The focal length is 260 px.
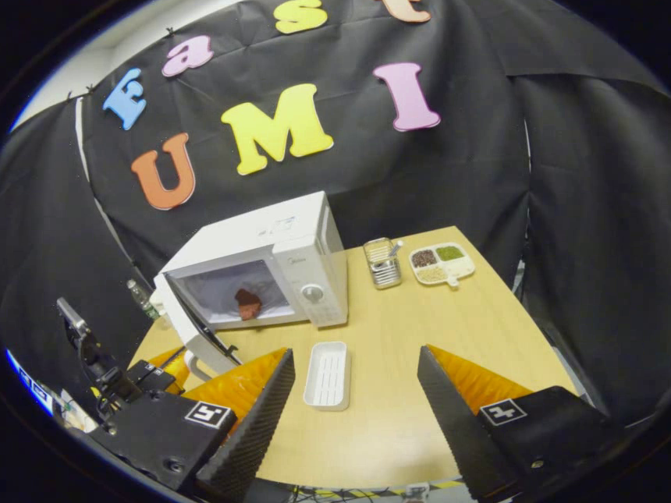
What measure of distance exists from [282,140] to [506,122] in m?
0.831

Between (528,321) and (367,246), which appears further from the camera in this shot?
(367,246)

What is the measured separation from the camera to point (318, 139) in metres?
0.775

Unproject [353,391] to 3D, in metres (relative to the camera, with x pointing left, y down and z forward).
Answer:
(-0.029, 0.297, 0.394)

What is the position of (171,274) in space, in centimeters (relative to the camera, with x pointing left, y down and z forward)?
(40.6, 6.1, 51.3)

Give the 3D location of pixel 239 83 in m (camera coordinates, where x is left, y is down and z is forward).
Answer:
(0.359, -0.696, 0.653)

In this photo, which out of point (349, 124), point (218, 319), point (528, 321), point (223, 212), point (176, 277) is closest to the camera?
point (528, 321)

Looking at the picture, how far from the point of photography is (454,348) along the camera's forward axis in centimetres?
40.6

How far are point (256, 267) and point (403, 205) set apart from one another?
572mm

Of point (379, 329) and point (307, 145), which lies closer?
point (379, 329)

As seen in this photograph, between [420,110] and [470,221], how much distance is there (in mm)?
514

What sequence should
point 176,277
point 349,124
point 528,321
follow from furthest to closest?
point 349,124 → point 176,277 → point 528,321

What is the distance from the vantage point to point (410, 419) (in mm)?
306

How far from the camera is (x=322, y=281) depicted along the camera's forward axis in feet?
1.569

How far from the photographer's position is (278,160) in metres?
0.817

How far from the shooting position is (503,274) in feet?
3.279

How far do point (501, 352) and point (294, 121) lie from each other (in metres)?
0.941

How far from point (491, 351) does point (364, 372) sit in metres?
0.250

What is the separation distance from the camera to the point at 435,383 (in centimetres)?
10.1

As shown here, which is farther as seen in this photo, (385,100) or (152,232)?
(152,232)

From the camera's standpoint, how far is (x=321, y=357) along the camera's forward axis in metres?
0.477

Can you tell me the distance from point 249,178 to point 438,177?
689 mm

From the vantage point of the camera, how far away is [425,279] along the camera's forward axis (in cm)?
59.1
